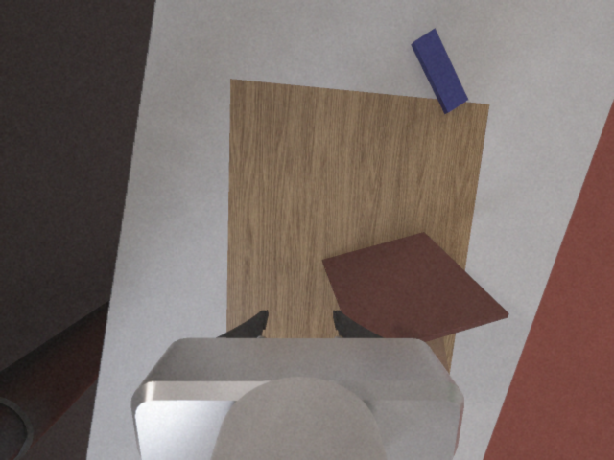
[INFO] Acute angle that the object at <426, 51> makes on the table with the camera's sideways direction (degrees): 58
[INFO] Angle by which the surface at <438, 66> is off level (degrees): 0
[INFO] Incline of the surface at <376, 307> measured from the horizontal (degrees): 67
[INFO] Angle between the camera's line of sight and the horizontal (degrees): 80
